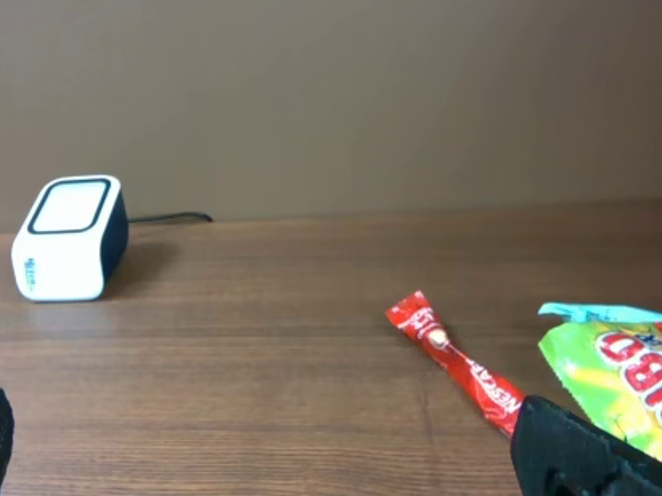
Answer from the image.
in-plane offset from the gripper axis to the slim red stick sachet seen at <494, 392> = 14.9 cm right, 16.5 cm down
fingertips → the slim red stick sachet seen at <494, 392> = 29.3 cm
